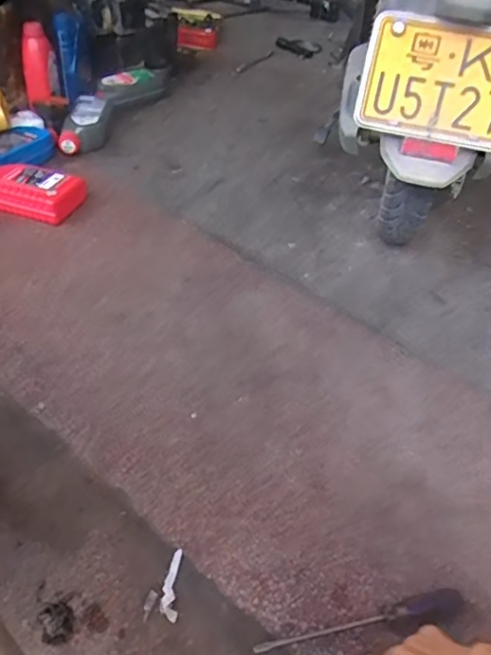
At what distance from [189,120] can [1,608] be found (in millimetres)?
1218

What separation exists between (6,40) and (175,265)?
2.144 ft

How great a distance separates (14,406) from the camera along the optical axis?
2.617ft

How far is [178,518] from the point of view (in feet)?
2.256

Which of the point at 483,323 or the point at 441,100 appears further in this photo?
the point at 483,323

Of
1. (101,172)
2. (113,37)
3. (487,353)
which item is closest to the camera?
(487,353)

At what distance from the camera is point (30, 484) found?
0.726 m

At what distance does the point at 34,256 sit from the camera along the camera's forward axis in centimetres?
102.3

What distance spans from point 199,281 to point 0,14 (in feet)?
2.387

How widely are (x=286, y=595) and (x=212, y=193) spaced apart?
2.795 feet

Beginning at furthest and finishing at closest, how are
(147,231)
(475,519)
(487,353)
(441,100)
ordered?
(147,231)
(487,353)
(441,100)
(475,519)

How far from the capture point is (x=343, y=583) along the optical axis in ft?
2.112

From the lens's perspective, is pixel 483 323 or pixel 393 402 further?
pixel 483 323

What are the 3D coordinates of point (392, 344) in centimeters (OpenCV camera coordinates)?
(24.8, 2.9, 95.1)

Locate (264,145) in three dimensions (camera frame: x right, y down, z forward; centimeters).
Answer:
(4.8, -45.1, 141.9)

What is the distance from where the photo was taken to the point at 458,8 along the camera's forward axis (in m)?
0.757

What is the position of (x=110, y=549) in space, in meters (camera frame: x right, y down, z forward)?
(-0.159, 0.261, 0.669)

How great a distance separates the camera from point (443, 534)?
0.713 m

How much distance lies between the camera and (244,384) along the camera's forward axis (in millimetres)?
858

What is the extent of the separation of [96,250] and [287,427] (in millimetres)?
503

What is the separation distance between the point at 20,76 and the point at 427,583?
1.276 metres

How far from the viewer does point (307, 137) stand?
144.5 centimetres

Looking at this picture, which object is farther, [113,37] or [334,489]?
[113,37]
